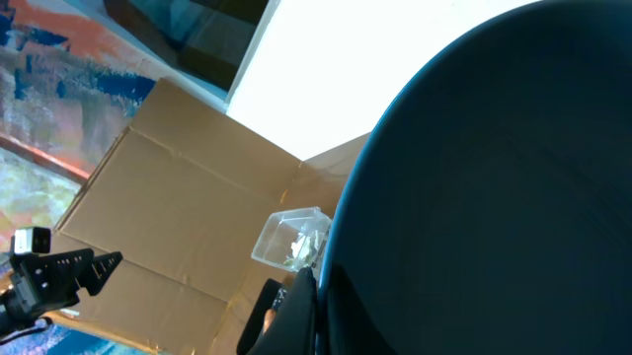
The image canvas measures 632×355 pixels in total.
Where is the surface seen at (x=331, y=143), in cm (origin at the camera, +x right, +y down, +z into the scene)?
(5.9, -10.4, 102.4)

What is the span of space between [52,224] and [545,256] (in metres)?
1.214

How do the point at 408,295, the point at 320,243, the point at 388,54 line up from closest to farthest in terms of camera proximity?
the point at 408,295
the point at 388,54
the point at 320,243

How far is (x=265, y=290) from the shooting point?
802 millimetres

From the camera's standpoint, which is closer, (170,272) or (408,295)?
(408,295)

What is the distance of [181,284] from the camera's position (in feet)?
3.505

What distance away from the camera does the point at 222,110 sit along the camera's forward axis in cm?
118.6

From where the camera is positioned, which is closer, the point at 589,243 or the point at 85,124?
the point at 589,243

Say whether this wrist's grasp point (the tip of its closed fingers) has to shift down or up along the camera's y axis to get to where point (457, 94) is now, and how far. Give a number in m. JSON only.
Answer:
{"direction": "up", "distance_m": 0.066}

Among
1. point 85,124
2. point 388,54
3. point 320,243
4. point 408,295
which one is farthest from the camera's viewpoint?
point 85,124

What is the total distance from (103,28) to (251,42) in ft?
2.084

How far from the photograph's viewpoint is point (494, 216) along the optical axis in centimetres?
13.9

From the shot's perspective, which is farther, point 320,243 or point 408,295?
point 320,243

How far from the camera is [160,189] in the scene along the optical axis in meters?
1.068

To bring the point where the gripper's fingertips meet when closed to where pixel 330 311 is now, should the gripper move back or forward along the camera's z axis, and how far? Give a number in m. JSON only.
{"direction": "back", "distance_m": 0.025}

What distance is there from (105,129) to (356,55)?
0.872m

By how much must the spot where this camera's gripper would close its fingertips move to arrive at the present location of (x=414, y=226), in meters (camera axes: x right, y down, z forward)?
(0.040, -0.015, 0.031)

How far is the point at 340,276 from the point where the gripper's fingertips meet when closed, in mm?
14

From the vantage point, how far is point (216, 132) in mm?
1166

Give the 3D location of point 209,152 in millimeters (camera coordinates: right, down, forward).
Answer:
(-370, -85, 1149)

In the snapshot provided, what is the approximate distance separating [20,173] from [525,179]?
1251 mm

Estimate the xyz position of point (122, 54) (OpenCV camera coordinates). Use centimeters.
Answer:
(-63.4, -40.5, 106.1)

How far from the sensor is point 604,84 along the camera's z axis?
0.134 meters

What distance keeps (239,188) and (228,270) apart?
295 mm

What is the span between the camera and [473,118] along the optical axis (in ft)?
0.422

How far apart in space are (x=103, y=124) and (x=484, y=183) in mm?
1186

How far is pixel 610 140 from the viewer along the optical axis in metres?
0.142
